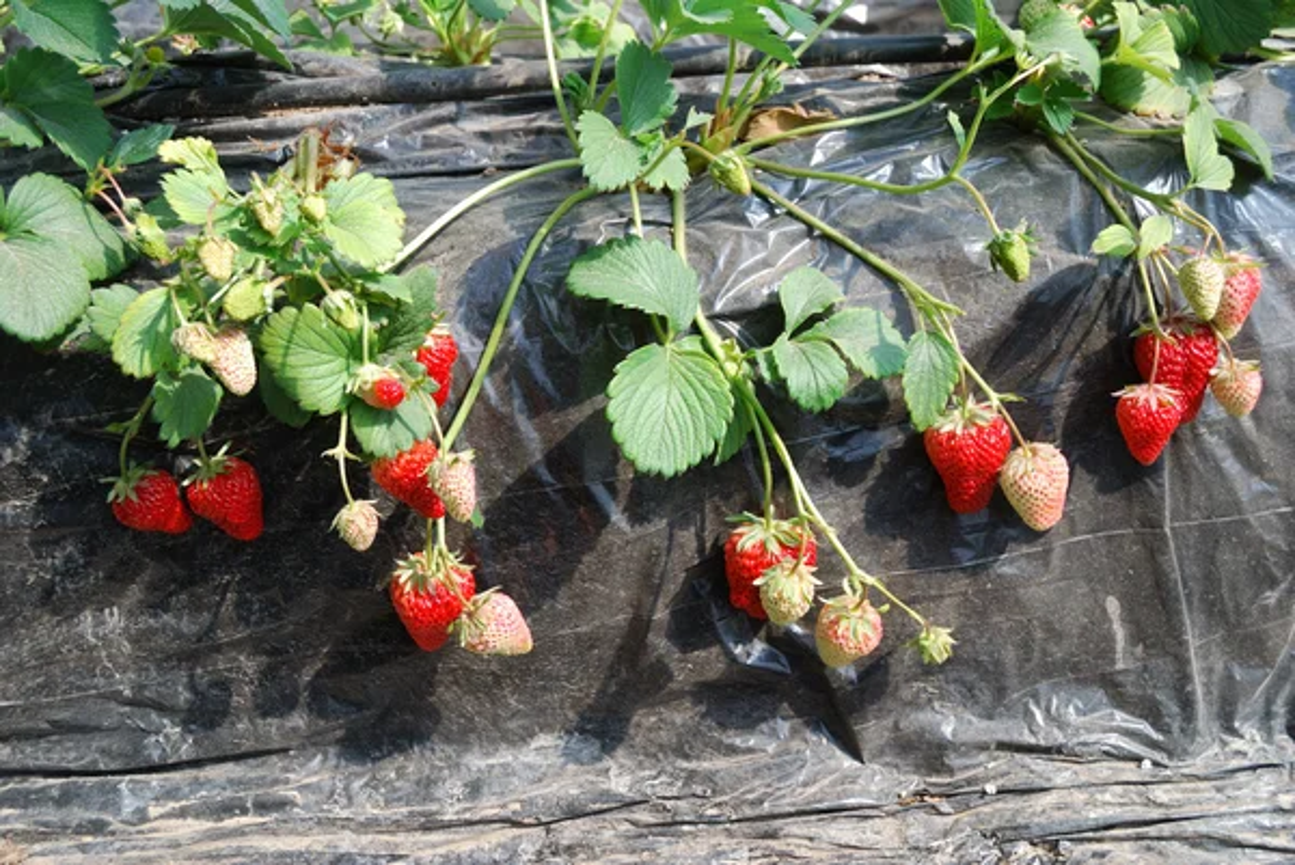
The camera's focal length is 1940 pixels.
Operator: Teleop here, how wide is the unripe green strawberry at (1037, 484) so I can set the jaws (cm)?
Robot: 2.7 centimetres
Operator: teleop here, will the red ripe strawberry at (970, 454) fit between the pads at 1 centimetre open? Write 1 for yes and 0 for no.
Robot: 0
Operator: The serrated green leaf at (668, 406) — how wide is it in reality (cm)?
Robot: 5.2 centimetres
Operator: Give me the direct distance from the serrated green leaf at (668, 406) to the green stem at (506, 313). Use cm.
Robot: 8.2 centimetres
